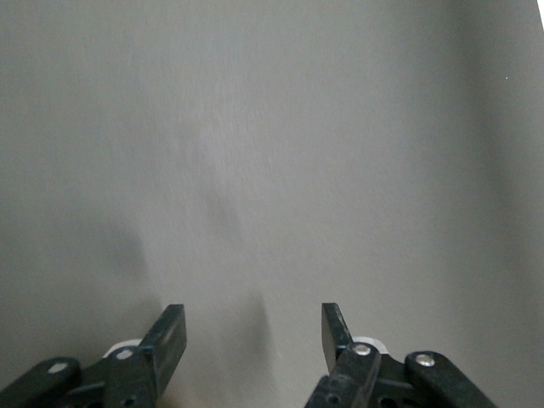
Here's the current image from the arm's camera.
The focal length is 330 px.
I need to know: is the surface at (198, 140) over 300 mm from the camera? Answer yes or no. No.
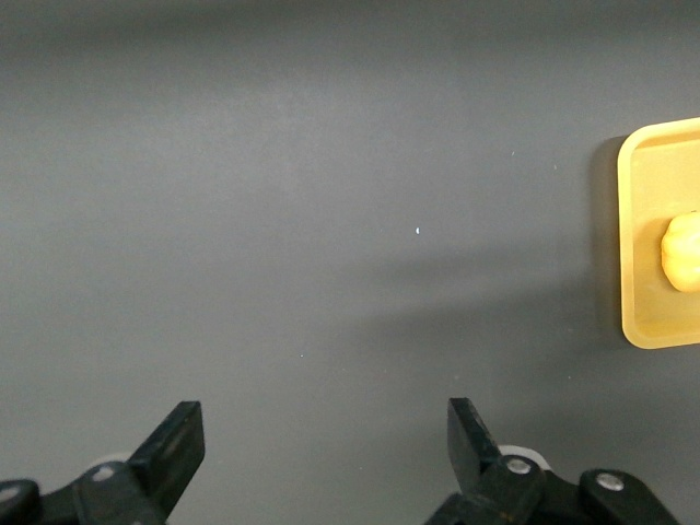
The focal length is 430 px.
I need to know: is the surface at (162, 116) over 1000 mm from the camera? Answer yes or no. No.
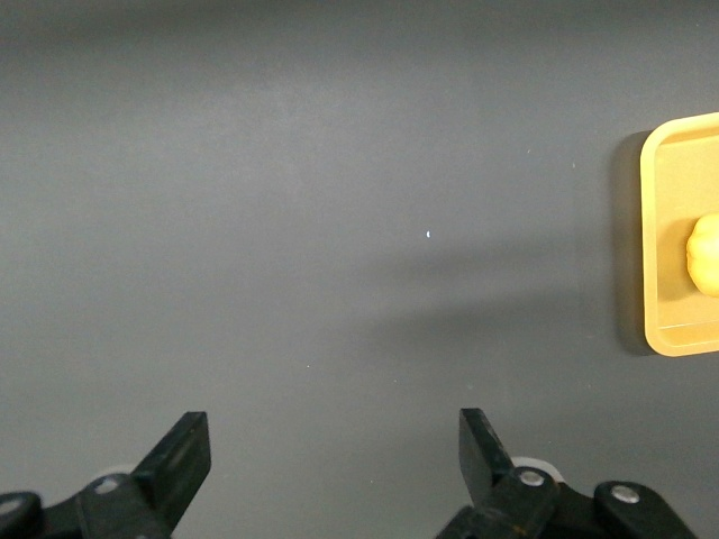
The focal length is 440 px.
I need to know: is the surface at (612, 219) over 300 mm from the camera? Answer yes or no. Yes.
